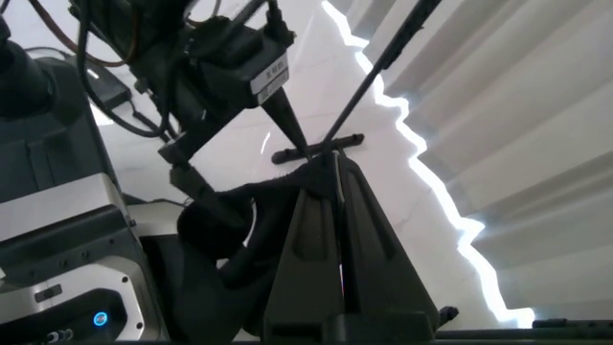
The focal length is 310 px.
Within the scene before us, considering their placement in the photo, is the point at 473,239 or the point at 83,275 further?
the point at 473,239

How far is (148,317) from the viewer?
1.280 feet

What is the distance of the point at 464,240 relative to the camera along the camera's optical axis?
1.225 metres

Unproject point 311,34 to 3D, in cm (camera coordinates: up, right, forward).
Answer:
(65.3, 3.6, 148.4)

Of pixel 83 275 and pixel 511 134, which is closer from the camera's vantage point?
pixel 83 275

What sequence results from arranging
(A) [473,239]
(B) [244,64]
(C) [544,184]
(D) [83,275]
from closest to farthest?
(B) [244,64] → (D) [83,275] → (C) [544,184] → (A) [473,239]

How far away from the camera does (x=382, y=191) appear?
1.224 m

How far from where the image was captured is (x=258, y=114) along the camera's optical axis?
1204mm

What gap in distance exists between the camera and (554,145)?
92.3cm

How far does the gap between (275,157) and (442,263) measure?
740mm

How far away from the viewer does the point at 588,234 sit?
89.2 centimetres

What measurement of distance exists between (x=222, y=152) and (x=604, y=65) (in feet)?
3.697

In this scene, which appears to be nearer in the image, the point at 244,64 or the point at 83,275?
the point at 244,64

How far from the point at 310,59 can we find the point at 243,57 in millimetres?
1221

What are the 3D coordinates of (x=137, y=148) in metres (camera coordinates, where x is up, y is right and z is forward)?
(0.068, -0.496, 0.913)

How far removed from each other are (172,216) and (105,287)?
0.290 metres

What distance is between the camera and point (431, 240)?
119.0 centimetres

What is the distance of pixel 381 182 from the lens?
124.5cm

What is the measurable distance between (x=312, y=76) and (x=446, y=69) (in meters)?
0.551

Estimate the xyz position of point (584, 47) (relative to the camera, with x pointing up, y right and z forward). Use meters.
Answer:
(0.330, 0.753, 0.817)

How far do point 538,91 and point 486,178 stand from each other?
0.342 metres

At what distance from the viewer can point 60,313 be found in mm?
372

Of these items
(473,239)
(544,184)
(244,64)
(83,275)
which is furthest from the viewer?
(473,239)
